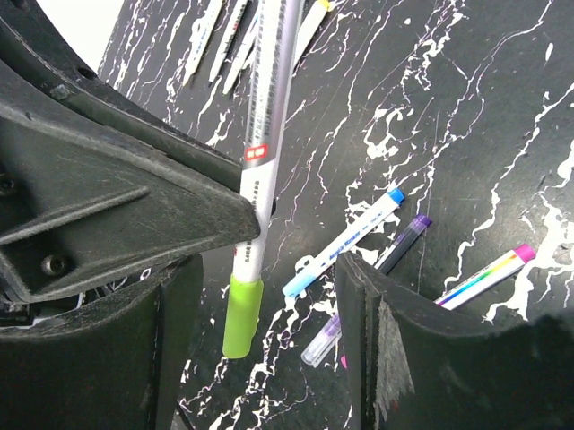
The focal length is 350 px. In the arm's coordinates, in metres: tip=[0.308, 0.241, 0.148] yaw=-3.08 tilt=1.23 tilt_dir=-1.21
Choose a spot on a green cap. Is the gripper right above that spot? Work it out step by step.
Green cap: pixel (246, 295)
Going straight down, the gripper lands at: (268, 258)
Offset right in the image ≈ 0.007 m, after correcting for the viewing angle (in raw pixels, the point is left of the landing spot)
Offset up in the image ≈ -0.016 m
Image right, in the arm's axes = (cos(yaw), sin(yaw)) = (cos(-3.08), sin(-3.08)) = (-0.998, -0.062)
Image up, in the arm's axes = (-sin(yaw), cos(yaw)) = (0.062, -0.998)
Move = offset right × image right + offset up × image up = 0.007 × (-0.998, -0.062) + (-0.016) × (0.062, -0.998) = (-0.008, 0.016) m
New position = tip + move = (0.308, 0.241) + (-0.008, 0.016) = (0.300, 0.257) m
Length of the move = √((-0.008)² + 0.016²) = 0.018 m
Lined up (within 0.02 m)? 0.018 < 0.02, so yes
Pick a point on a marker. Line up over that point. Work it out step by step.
Marker: pixel (391, 201)
Going straight down, the gripper lands at: (268, 258)
Offset right in the image ≈ 0.010 m
Offset up in the image ≈ 0.051 m
Image right, in the arm's axes = (cos(yaw), sin(yaw)) = (cos(-3.08), sin(-3.08)) = (-0.998, -0.062)
Image up, in the arm's axes = (-sin(yaw), cos(yaw)) = (0.062, -0.998)
Move = offset right × image right + offset up × image up = 0.010 × (-0.998, -0.062) + 0.051 × (0.062, -0.998) = (-0.007, -0.052) m
New position = tip + move = (0.308, 0.241) + (-0.007, -0.052) = (0.301, 0.189) m
Length of the move = √((-0.007)² + (-0.052)²) = 0.052 m
Lined up already (within 0.02 m)? 0.052 ≥ 0.02, so no
